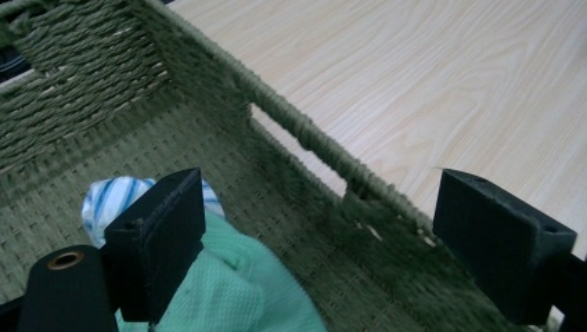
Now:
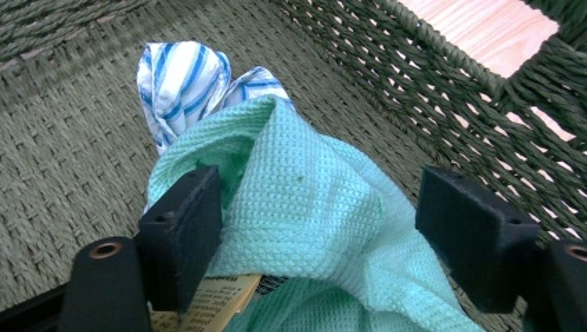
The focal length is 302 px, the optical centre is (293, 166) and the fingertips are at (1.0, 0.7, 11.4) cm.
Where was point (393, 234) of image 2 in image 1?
[279, 315]
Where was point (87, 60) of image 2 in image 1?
[53, 171]
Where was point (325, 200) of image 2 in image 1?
[210, 303]
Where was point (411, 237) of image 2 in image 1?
[300, 315]
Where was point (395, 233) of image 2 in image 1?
[280, 315]
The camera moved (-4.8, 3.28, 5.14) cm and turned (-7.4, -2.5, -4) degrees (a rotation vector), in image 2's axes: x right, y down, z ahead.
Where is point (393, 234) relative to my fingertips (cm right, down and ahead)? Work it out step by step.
Match in image 1: (279, 315)
Lens distortion: small
With the camera's turn undone = (279, 315) rotated by (7.4, 2.5, 4) degrees = (284, 268)
Disparity in x = 284 − 393 = -109 px
Pixels from centre = 284 − 293 = -9 px
Depth = (focal length × move right − pixels from centre × move ahead) ÷ disparity = (302 × (-4.8) − (-9) × 5.14) ÷ (-109) = (-1449.6 − (-46.26)) ÷ (-109) = -1403.34 ÷ (-109) = 12.9 cm
Right of the camera = (x − centre x) × depth ÷ focal length = (393 − 293) × 12.9 ÷ 302 = 4.3 cm
Down from the camera = (y − centre y) × depth ÷ focal length = (234 − 166) × 12.9 ÷ 302 = 2.9 cm
Offset = (right, down, depth) − fingertips = (4.3, 2.9, 12.9) − (1.0, 0.7, 11.4) = (3.3, 2.2, 1.5) cm
Would closing now pinch that exact spot? no
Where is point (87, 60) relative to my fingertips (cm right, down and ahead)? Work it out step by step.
Match in image 1: (53, 171)
Lens distortion: small
With the camera's turn undone = (53, 171) rotated by (7.4, 2.5, 4) degrees = (73, 116)
Disparity in y = 116 − 60 = 56 px
Pixels from centre = 116 − 166 = -50 px
Depth = (focal length × move down − pixels from centre × move ahead) ÷ disparity = (302 × 3.28 − (-50) × 5.14) ÷ 56 = (990.56 − (-257)) ÷ 56 = 1247.56 ÷ 56 = 22.3 cm
Right of the camera ≈ -15.4 cm
Down from the camera ≈ -7.9 cm
Offset = (right, down, depth) − fingertips = (-15.4, -7.9, 22.3) − (1.0, 0.7, 11.4) = (-16.4, -8.6, 10.9) cm
Would closing now pinch that exact spot? no
